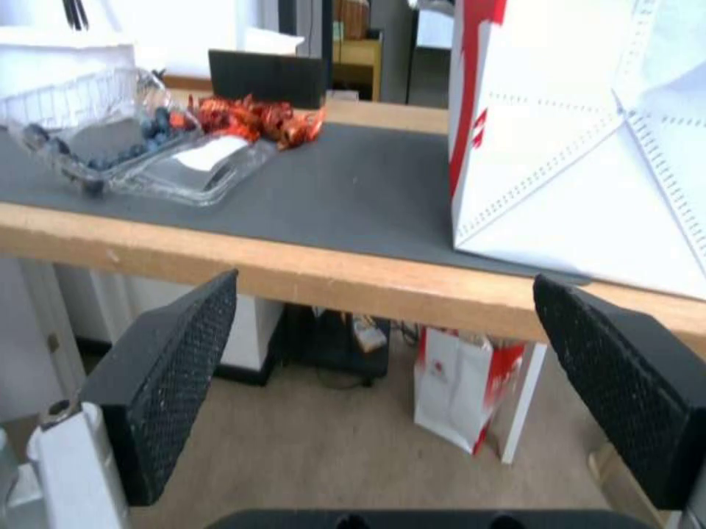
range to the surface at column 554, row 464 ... 1.109 m
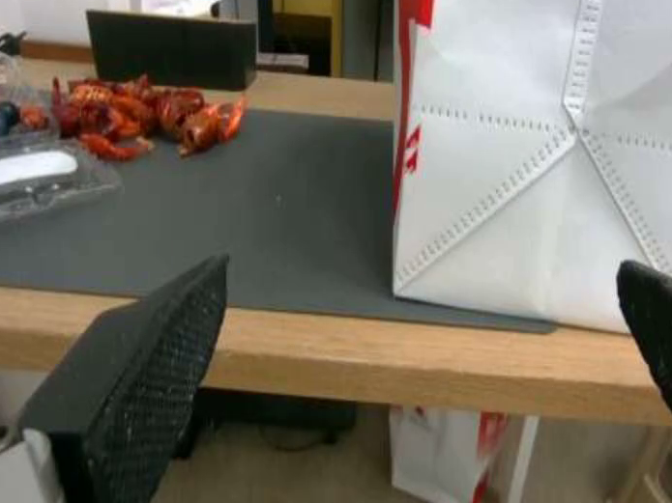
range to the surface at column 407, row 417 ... 1.107 m
